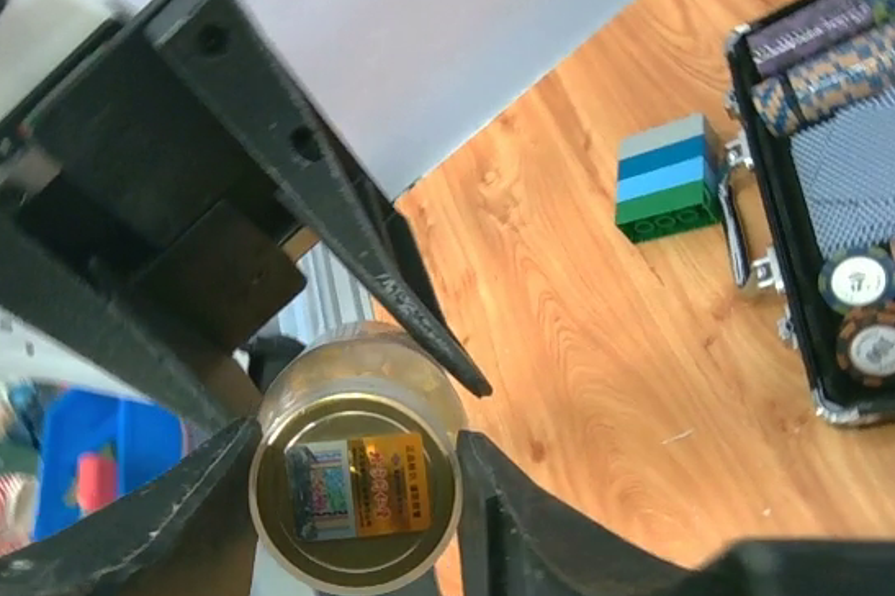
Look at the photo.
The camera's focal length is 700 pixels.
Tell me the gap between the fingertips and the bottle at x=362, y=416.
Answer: Looks like 0.021 meters.
